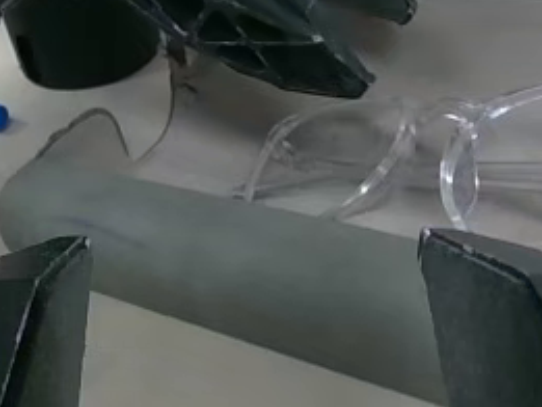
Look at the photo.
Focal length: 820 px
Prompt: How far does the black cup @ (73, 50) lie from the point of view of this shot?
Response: 0.283 m

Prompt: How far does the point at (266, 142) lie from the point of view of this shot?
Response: 0.240 m

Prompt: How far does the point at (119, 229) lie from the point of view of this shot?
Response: 0.185 m

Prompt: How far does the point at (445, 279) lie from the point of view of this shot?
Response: 0.102 m

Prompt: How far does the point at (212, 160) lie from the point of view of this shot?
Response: 0.240 m

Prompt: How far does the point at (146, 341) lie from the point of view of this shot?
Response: 0.196 m

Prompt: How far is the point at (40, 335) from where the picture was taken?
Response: 0.074 m

